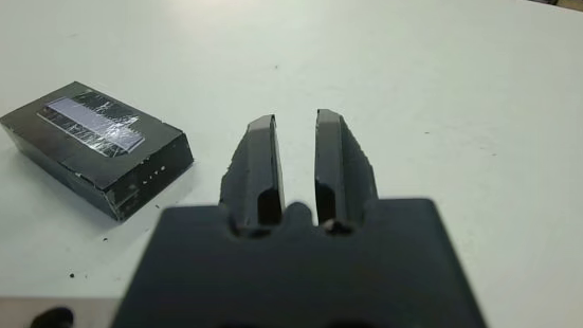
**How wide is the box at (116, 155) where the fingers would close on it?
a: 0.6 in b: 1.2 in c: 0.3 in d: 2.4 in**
d: 2.4 in

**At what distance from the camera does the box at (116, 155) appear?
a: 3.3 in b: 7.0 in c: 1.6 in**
b: 7.0 in

